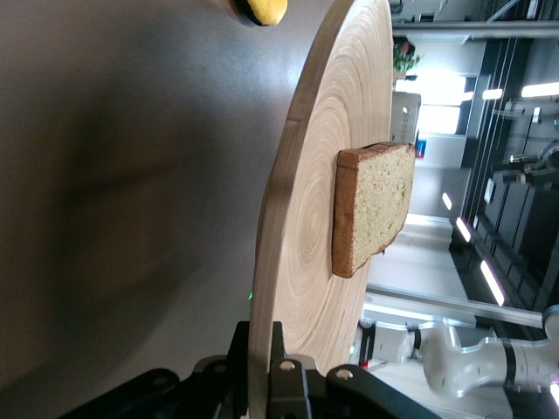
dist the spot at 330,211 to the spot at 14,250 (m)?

Approximately 0.158 metres.

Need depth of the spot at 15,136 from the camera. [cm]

Approximately 9.6 centimetres.

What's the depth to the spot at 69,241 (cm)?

Approximately 11.8 centimetres.

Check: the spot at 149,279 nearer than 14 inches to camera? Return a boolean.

True

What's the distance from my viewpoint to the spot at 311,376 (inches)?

Approximately 4.7 inches.

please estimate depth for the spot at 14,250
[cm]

Approximately 10.0 centimetres.

